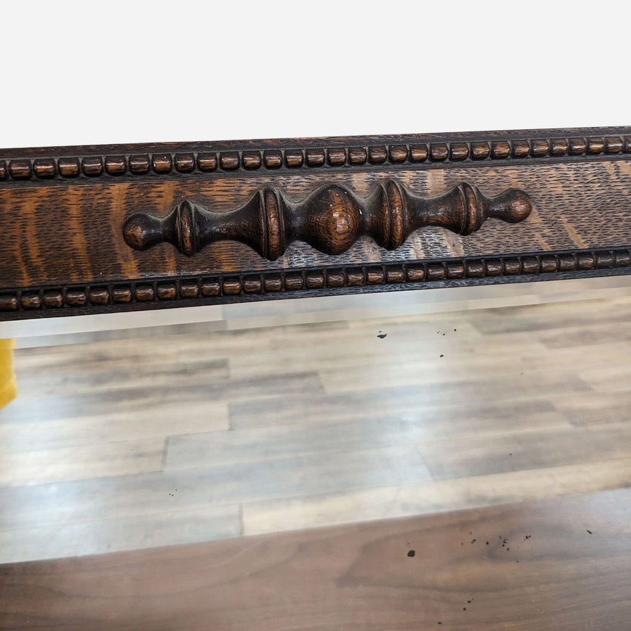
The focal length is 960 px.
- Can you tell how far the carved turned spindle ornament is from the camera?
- The depth is 441 millimeters.
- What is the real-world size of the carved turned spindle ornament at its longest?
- I'd put the carved turned spindle ornament at 190 millimeters.
